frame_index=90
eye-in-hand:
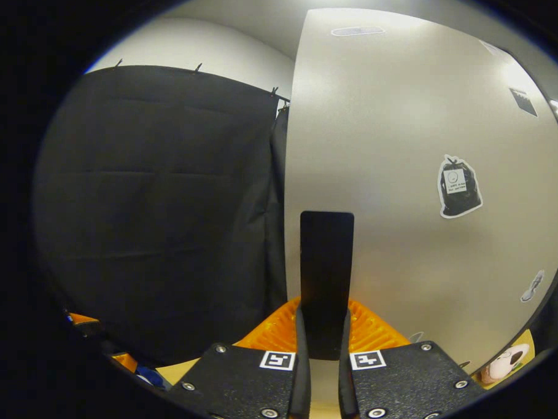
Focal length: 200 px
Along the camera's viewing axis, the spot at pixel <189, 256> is 735 millimetres out.
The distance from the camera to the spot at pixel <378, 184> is 150 millimetres.
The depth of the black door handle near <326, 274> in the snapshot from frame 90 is 126 millimetres.
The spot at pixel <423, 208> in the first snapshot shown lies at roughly 136 millimetres from the camera.
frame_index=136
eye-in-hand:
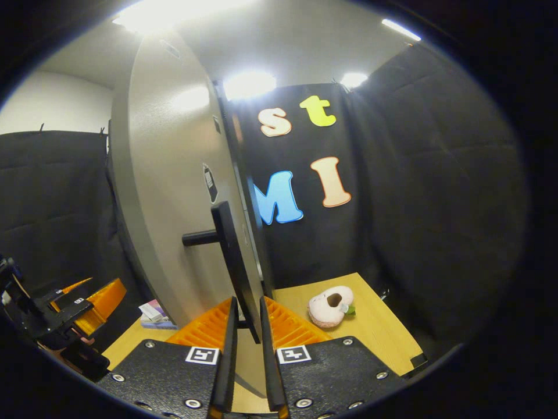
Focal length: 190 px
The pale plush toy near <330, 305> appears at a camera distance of 593 millimetres.
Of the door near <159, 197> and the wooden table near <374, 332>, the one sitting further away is the wooden table.
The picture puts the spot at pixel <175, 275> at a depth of 94 millimetres.
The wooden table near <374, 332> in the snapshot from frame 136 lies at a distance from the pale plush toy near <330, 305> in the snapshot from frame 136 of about 226 millimetres.
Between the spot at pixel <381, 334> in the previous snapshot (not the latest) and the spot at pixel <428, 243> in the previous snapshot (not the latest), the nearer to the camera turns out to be the spot at pixel <381, 334> in the previous snapshot (not the latest).
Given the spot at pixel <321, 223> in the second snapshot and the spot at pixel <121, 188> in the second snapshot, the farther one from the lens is the spot at pixel <321, 223> in the second snapshot.
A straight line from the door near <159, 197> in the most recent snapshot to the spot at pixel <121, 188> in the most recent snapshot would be 27 millimetres long.
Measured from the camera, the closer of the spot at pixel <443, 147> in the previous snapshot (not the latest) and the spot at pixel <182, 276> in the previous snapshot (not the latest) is the spot at pixel <443, 147> in the previous snapshot (not the latest).
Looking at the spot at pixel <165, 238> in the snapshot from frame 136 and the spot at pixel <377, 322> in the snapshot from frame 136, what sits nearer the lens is the spot at pixel <165, 238> in the snapshot from frame 136.
